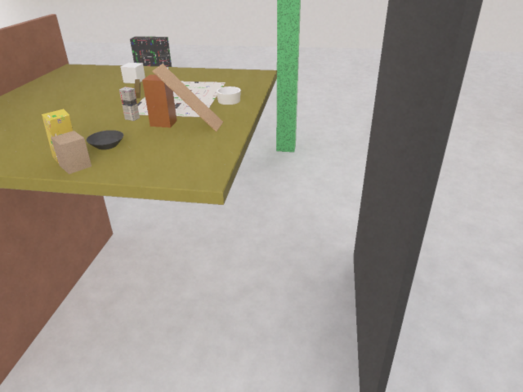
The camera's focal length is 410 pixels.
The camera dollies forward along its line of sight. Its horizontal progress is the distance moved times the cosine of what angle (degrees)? 32 deg.
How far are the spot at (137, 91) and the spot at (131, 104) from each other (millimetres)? 189 mm.
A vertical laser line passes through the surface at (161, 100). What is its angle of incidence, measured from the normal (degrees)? 90 deg.
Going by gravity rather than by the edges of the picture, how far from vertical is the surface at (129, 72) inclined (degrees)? 0 deg.
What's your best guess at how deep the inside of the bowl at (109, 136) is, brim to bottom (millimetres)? 15 mm.
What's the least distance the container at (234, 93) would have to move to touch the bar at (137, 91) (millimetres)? 232 mm.
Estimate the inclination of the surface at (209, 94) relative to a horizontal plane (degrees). 0 deg.
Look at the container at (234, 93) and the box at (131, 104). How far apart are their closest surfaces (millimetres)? 223 mm.
